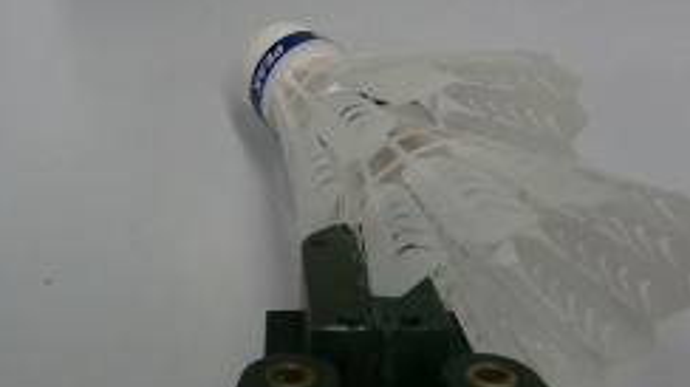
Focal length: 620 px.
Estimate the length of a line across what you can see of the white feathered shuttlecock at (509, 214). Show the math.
True span ≈ 11.0 cm
Edge pixels: (287, 26), (652, 335)
Apparent span = √((652 − 287)² + (335 − 26)²) = 478 px
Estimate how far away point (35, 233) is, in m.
0.147
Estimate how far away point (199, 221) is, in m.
0.150
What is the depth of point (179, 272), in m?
0.143
